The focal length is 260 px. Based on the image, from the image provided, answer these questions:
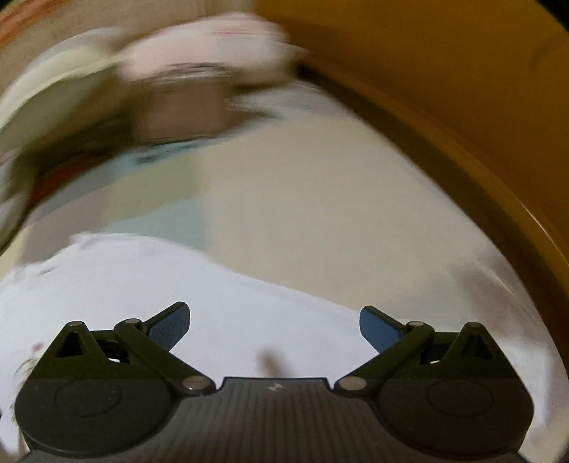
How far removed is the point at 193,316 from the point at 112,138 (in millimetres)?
488

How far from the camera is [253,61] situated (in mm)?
508

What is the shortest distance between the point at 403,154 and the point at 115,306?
46.4 cm

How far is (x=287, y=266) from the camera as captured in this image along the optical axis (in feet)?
0.88

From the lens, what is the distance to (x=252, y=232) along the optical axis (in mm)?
305

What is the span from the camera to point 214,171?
0.39 metres

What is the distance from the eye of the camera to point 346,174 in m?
0.35

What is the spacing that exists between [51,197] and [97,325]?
428mm

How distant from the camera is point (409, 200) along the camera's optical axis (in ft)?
1.03

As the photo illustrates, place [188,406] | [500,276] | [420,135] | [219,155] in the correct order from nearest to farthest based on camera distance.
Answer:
[188,406]
[500,276]
[420,135]
[219,155]

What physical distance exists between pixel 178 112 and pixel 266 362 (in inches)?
17.39

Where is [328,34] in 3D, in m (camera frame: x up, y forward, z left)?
(0.516, 0.494, -0.132)

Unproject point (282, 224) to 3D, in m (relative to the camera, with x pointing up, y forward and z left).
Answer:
(0.022, 0.308, -0.009)

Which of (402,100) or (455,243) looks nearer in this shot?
(455,243)

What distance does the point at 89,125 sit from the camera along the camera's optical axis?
19.18 inches

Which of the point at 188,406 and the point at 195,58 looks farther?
the point at 195,58

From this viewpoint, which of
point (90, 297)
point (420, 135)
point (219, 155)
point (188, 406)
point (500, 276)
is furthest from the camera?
point (219, 155)

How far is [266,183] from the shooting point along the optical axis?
1.174ft

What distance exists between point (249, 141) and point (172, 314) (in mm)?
387

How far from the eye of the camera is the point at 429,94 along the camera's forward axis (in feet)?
0.96

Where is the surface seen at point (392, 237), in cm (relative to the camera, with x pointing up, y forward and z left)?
(0.8, 27.8, -13.3)

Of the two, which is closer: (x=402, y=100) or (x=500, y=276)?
(x=500, y=276)

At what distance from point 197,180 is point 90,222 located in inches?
7.70
